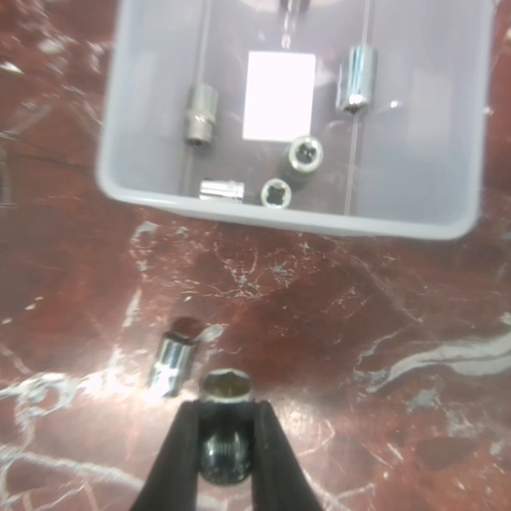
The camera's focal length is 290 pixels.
Operator: Any idea how wide the white label is?
1: 2.2 cm 2: 1.3 cm 3: 3.6 cm 4: 5.9 cm
Robot: 3: 3.6 cm
Operator: distance from camera to the white label?
1: 4.1 cm 2: 8.0 cm 3: 15.7 cm
Robot: 3: 15.7 cm
